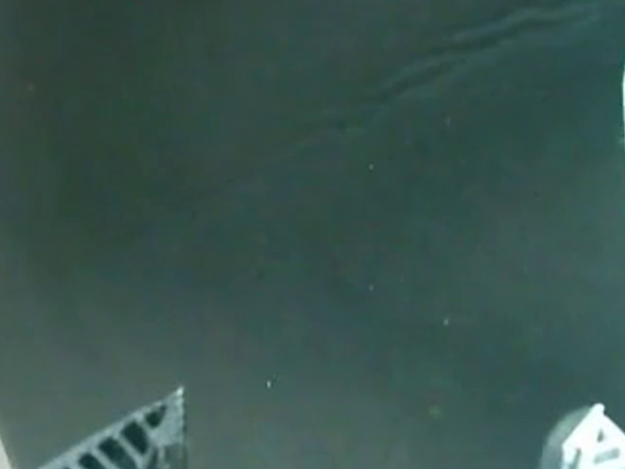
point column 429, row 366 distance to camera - 35.6 cm
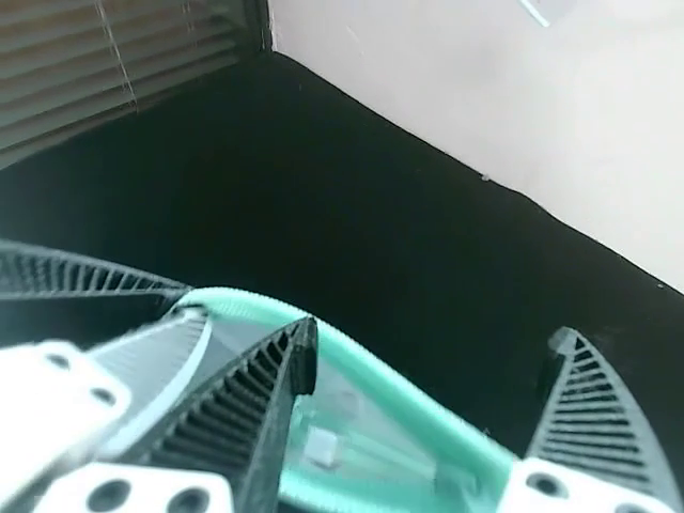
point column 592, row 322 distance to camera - 39.2 cm
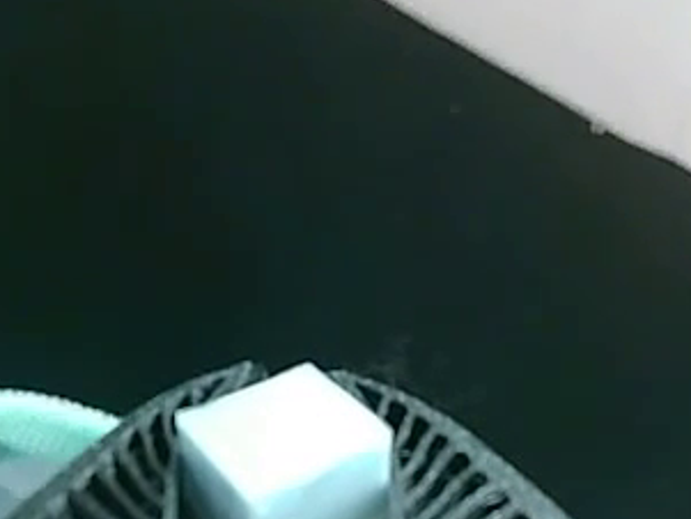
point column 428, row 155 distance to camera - 49.4 cm
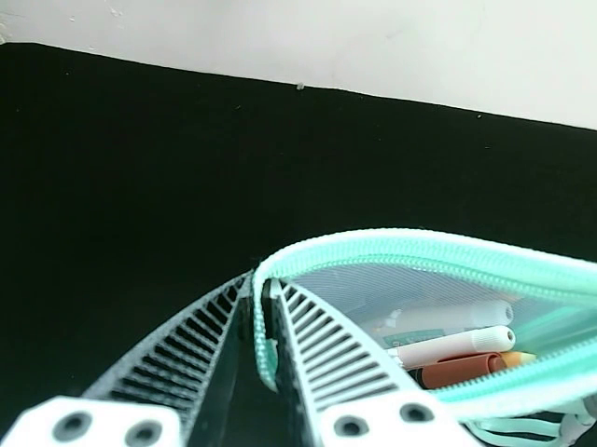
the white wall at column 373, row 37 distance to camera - 37.3 cm
